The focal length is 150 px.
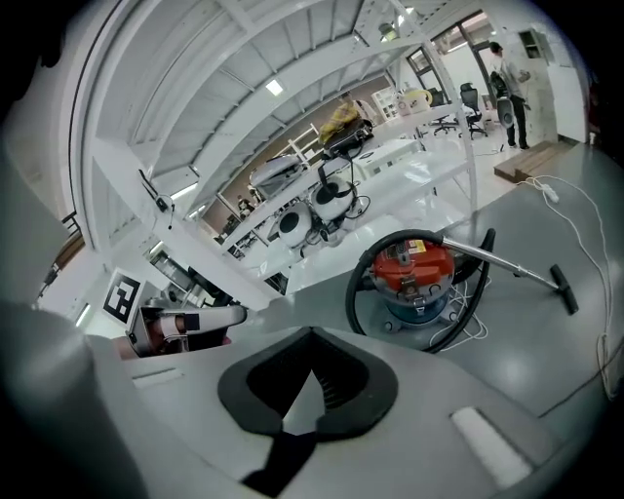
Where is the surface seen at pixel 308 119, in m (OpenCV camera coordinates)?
(-0.123, -4.327, 3.835)

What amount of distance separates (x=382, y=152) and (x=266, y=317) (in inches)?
79.84

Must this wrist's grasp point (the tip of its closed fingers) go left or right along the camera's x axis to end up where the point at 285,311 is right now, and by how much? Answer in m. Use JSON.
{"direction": "left", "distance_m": 0.232}

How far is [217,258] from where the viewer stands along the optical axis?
1.134 m

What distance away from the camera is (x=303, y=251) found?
1074 millimetres

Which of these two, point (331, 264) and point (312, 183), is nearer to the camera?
point (312, 183)

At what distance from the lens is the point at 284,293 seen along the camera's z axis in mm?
1766

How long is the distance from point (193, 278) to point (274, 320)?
182.8 cm

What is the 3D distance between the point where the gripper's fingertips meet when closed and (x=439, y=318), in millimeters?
726

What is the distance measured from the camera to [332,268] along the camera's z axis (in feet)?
4.747

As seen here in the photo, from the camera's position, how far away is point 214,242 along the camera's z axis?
1170mm

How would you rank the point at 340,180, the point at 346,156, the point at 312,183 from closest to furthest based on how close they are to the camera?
1. the point at 346,156
2. the point at 312,183
3. the point at 340,180

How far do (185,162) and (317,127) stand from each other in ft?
15.100

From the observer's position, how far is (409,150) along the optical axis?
1092 mm

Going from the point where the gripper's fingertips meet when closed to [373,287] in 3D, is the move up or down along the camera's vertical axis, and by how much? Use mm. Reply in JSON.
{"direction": "down", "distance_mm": 76}

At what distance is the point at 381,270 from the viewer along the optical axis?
0.470 metres

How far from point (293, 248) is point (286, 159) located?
0.663m

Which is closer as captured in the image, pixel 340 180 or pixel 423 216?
pixel 340 180

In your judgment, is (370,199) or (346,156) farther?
(370,199)

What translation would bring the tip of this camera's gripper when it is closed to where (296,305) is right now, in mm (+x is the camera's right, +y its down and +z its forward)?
(-124, 401, 1097)

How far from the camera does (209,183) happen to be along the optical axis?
83.3cm

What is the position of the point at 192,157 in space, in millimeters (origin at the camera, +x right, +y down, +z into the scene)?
(-1194, -946, 1074)

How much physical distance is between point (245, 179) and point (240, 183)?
236mm

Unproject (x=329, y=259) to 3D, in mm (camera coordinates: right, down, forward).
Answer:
(183, 84, 1605)

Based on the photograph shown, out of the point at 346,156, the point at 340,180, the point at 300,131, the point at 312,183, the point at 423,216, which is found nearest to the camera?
the point at 346,156

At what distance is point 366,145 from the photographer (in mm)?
608

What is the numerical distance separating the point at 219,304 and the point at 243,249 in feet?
10.099
